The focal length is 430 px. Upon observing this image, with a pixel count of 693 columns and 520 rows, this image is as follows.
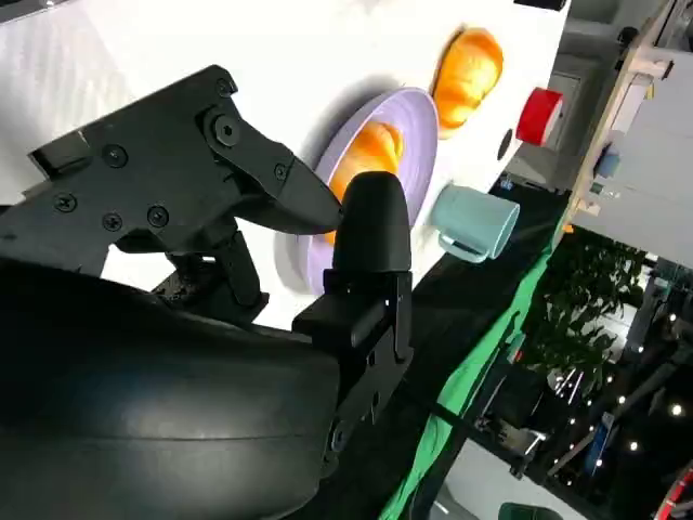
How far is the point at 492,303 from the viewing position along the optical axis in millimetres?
994

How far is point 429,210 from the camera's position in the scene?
0.56 meters

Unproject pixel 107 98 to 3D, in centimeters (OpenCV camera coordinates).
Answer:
(-9.8, -6.8, 17.2)

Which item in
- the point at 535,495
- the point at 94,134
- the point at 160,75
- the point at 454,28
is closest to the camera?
the point at 94,134

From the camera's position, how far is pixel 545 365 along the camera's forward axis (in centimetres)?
435.8

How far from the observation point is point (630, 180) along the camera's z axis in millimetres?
2316

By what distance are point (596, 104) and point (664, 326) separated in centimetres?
393.8

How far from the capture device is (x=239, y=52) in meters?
0.21

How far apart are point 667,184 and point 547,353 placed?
2596mm

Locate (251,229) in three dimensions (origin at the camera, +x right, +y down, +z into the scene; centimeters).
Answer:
(-6.3, -2.3, 28.2)

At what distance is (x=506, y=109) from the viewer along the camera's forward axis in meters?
0.65

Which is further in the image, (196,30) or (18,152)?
(196,30)

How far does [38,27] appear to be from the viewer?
0.471ft

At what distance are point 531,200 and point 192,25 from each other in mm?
1114

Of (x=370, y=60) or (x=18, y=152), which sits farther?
(x=370, y=60)

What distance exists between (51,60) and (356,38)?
193 mm

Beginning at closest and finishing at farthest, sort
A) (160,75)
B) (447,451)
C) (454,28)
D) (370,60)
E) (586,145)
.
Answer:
(160,75) → (370,60) → (454,28) → (447,451) → (586,145)

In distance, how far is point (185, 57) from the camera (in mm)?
192

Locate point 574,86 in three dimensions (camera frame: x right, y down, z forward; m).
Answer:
(1.069, -0.837, 1.975)

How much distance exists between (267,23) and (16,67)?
0.394 feet

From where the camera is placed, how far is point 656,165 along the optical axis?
7.186ft

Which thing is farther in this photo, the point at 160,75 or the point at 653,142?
the point at 653,142

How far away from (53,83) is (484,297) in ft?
3.17
